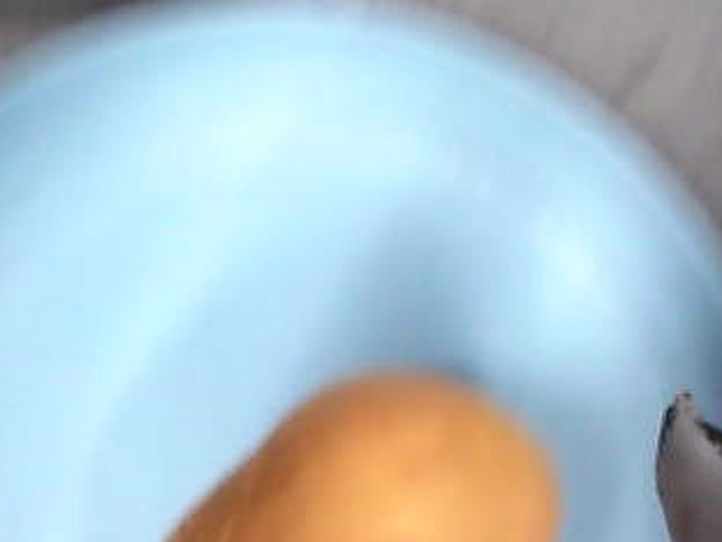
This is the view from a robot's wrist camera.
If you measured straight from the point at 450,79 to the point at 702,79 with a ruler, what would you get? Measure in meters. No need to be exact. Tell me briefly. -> The 3D distance between the point at 450,79 and the point at 702,79 comes to 0.06 m.
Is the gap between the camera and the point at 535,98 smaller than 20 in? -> Yep.
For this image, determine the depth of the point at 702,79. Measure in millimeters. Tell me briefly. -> The camera sees the point at 702,79 at a depth of 244 mm.
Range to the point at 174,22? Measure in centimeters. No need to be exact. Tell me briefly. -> The point at 174,22 has a depth from the camera of 22 cm.
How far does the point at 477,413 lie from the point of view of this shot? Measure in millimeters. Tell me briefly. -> The distance between the lens and the point at 477,413 is 178 mm.
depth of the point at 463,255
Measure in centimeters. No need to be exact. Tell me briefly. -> In this image, the depth of the point at 463,255 is roughly 23 cm.
